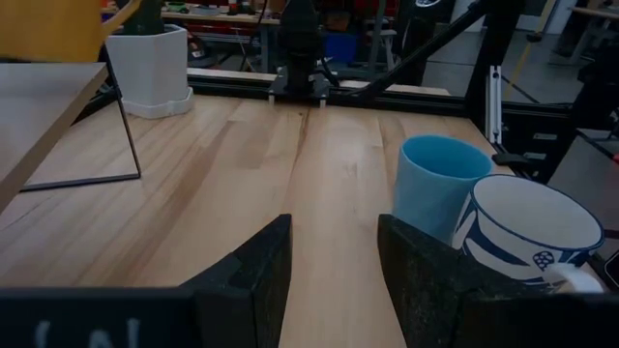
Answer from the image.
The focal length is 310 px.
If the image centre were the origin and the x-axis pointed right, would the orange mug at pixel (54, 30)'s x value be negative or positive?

negative

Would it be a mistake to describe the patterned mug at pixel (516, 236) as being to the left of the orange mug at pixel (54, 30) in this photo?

yes

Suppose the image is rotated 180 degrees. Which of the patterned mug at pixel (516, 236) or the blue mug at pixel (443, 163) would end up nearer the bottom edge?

the blue mug

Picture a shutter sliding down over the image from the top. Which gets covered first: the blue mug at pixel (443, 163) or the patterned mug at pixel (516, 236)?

the blue mug

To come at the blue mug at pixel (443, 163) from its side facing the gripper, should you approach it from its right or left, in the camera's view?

left

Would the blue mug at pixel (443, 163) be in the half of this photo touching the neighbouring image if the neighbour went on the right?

yes

